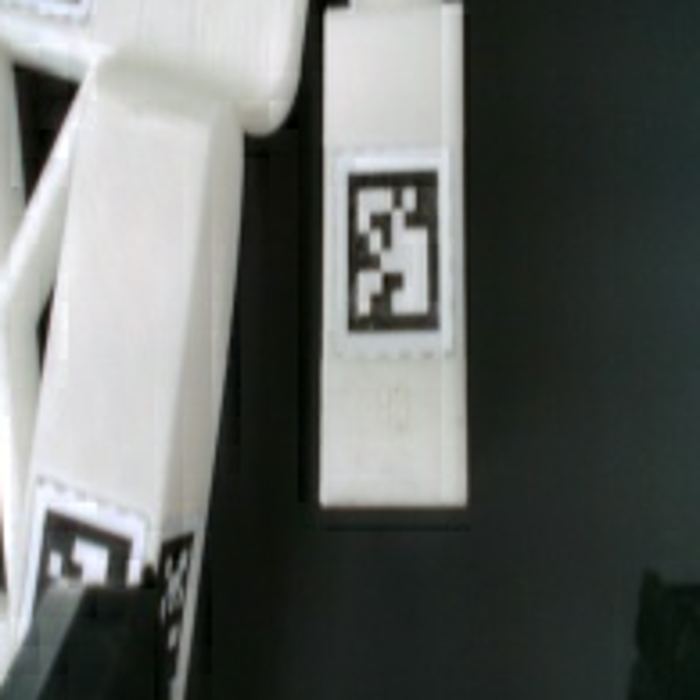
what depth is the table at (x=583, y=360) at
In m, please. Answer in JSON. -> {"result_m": 0.145}
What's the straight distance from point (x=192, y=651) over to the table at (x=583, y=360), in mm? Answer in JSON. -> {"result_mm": 109}
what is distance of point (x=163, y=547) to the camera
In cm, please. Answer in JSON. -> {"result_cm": 12.2}
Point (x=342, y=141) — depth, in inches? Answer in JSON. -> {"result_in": 4.9}
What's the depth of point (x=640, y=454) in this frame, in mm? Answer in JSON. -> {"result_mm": 142}
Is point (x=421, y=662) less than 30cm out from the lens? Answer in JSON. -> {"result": true}
